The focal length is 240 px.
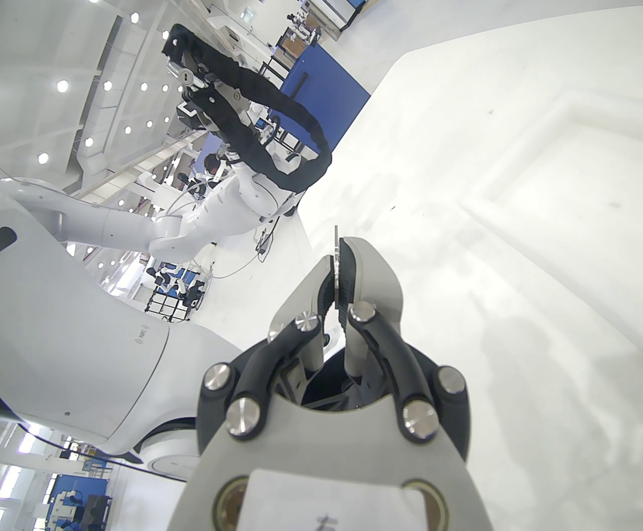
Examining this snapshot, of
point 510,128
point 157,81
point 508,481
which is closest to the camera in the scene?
point 508,481

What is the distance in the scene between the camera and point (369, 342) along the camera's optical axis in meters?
0.081

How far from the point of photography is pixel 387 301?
0.100 meters

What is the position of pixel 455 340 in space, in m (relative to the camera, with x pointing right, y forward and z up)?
(0.135, 0.258, -0.090)

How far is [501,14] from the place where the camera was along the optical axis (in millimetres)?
1391

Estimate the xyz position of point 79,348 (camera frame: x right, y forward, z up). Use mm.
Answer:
(-352, 306, -128)

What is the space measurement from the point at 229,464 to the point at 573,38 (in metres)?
0.553

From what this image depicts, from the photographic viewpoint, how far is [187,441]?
34.3 centimetres

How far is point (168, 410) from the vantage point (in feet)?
1.134

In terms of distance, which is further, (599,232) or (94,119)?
(94,119)

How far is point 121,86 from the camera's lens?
13.269 feet

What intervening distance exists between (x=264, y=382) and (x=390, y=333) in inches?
1.66

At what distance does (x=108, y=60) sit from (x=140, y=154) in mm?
2123

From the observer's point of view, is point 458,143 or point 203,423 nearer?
point 203,423

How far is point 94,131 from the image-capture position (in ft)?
13.211

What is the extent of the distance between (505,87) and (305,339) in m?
0.484

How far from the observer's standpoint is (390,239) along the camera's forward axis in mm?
404
